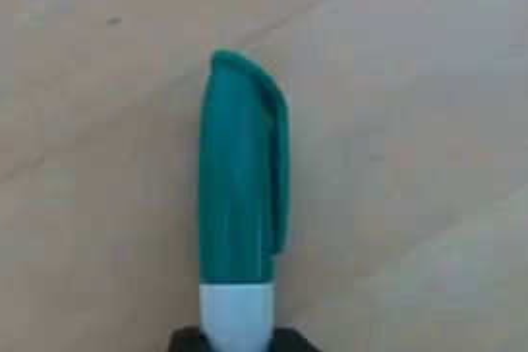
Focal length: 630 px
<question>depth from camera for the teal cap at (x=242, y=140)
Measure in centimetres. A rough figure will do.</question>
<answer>10</answer>
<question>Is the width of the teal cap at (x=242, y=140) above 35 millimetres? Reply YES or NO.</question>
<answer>NO.</answer>
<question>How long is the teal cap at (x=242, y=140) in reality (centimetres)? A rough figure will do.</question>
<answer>3</answer>
